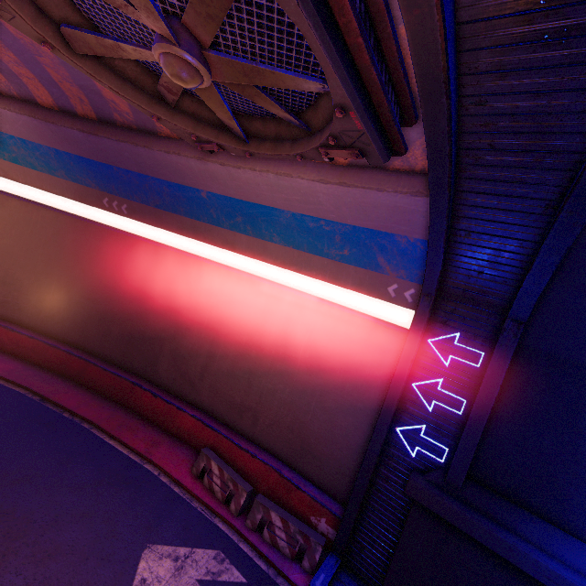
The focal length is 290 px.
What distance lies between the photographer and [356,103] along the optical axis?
404 cm

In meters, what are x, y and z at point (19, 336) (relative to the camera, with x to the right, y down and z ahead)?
(-13.69, 2.18, 14.68)

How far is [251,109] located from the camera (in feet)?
21.1

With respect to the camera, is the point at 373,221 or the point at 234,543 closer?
the point at 373,221

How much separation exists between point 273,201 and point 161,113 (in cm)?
408

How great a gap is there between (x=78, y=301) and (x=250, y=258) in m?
9.47

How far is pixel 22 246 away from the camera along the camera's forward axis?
15.1 meters

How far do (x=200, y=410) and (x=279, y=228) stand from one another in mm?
8651

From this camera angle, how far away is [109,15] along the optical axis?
4.79 metres

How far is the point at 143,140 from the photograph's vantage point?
34.1 feet

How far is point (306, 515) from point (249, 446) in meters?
3.08

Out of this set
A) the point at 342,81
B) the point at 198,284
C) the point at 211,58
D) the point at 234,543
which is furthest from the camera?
the point at 198,284

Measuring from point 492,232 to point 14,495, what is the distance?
14.3 meters

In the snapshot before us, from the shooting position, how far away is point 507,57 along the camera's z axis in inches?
133

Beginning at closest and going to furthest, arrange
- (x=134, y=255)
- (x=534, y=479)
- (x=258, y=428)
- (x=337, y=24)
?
(x=337, y=24)
(x=534, y=479)
(x=258, y=428)
(x=134, y=255)

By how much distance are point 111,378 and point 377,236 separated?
13429 millimetres

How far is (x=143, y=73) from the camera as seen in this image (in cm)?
623

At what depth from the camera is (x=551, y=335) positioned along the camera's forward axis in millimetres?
7156

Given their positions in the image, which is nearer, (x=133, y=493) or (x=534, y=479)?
(x=534, y=479)

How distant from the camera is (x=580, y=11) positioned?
2.74m

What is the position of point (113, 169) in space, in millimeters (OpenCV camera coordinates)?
(-7772, -5320, 12656)

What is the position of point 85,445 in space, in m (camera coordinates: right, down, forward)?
(-7.70, 5.66, 10.88)

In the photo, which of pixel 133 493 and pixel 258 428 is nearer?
pixel 133 493
